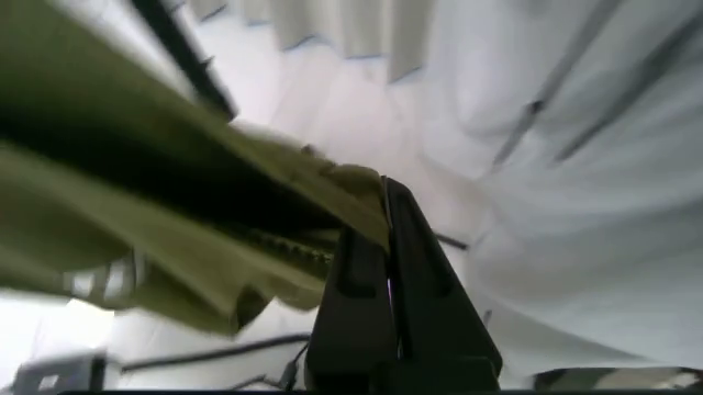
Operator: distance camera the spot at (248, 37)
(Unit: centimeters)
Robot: Around 138.2 cm
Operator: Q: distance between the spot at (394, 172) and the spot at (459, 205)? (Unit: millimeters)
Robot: Around 221 mm
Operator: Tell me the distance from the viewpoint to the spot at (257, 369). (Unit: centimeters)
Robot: Around 94.0 cm
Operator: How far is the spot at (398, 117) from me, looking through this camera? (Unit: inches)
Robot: Around 47.3 in
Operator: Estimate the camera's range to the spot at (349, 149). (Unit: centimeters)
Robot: Around 116.9 cm
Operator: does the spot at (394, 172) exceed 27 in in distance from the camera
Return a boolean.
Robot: True
